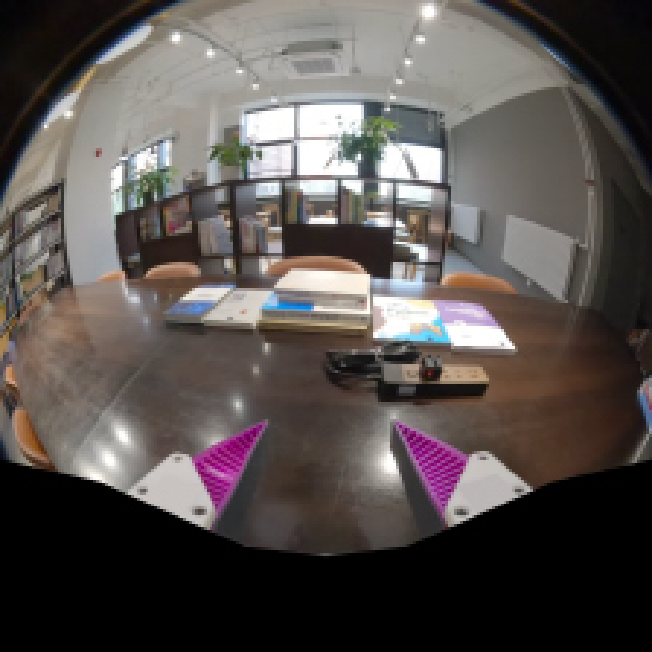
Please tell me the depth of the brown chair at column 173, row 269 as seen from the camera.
113.5 cm
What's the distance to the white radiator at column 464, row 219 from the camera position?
440.9 cm
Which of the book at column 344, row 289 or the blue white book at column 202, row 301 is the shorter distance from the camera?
the book
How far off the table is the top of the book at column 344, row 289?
9.3 cm
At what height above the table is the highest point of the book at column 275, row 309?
5.3 cm
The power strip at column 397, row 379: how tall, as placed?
3.3 cm
